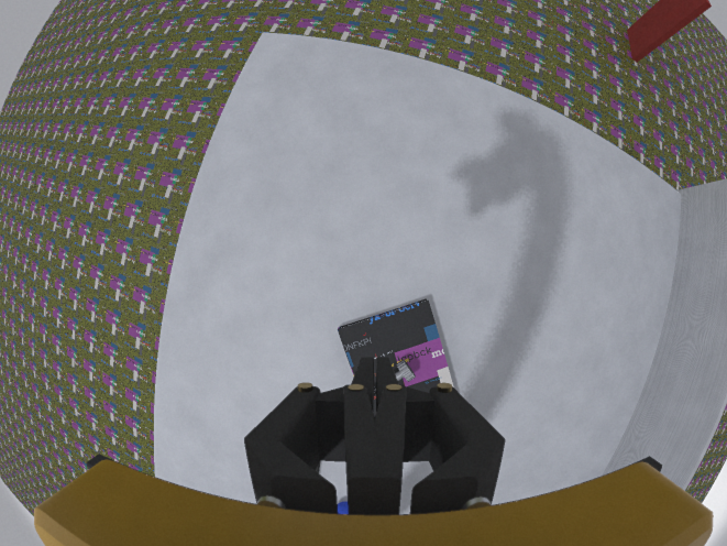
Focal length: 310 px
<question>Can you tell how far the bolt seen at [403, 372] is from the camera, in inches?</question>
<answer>About 15.1 in.</answer>
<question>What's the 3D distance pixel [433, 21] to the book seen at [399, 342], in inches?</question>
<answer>About 67.7 in.</answer>
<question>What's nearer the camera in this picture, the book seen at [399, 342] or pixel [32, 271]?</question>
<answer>The book seen at [399, 342].</answer>
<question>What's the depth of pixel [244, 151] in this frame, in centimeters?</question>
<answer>About 42.5 cm.</answer>
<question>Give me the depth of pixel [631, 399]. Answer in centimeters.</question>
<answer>About 41.9 cm.</answer>
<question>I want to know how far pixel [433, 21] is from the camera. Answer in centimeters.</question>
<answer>About 127.4 cm.</answer>
